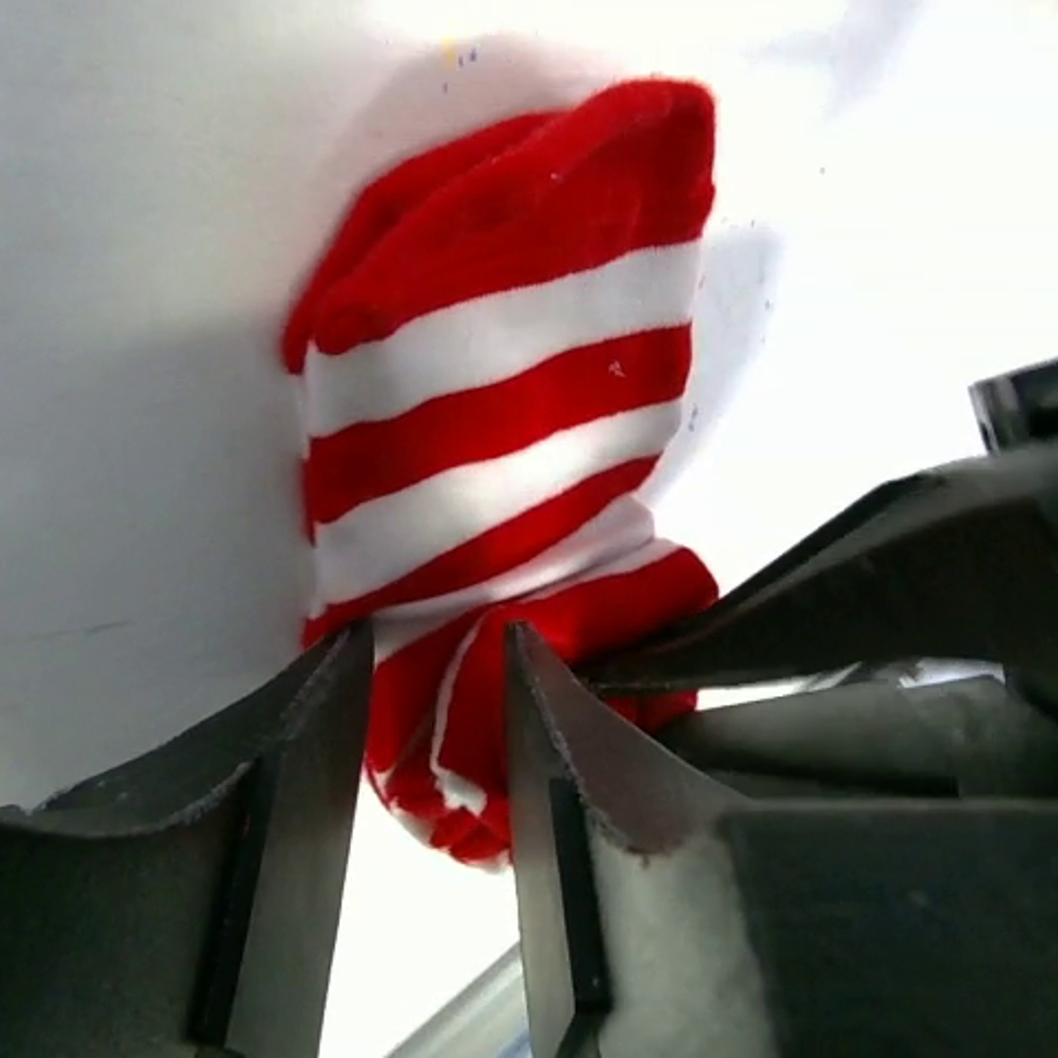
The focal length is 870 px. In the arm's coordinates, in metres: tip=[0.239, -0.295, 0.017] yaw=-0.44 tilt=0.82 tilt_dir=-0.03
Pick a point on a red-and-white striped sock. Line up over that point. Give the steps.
Red-and-white striped sock: pixel (488, 336)
Spot straight below the gripper: (415, 628)
Offset right in the picture ~ 0.015 m
Offset up in the picture ~ 0.050 m
Picture right, in the arm's axes = (cos(yaw), sin(yaw)) = (cos(-0.44), sin(-0.44)) = (0.905, -0.426)
Picture up, in the arm's axes = (-sin(yaw), cos(yaw)) = (0.426, 0.905)
Move = offset right * picture right + offset up * picture up = 0.015 * (0.905, -0.426) + 0.050 * (0.426, 0.905) = (0.035, 0.039) m
Target = tip + move = (0.239, -0.295) + (0.035, 0.039) = (0.274, -0.256) m
Distance to move = sqrt(0.035**2 + 0.039**2) = 0.052 m
Lined up to begin with (within 0.02 m)? 0.052 >= 0.02, so no
